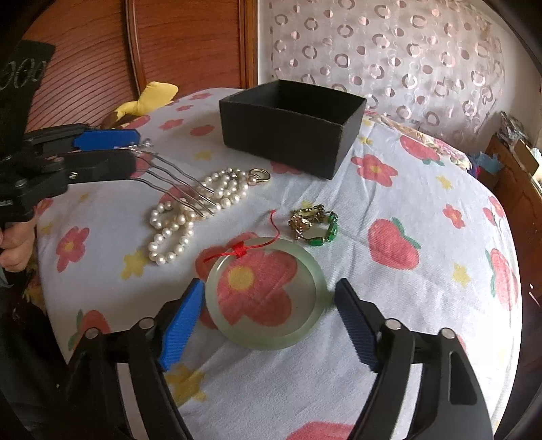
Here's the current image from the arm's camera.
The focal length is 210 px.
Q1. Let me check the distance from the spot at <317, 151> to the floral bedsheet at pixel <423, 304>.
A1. 14.8 cm

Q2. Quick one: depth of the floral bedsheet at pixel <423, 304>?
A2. 11.0 cm

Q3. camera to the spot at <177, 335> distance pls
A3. 7.5 cm

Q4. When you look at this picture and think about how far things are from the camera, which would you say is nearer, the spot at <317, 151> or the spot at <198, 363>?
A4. The spot at <198, 363>

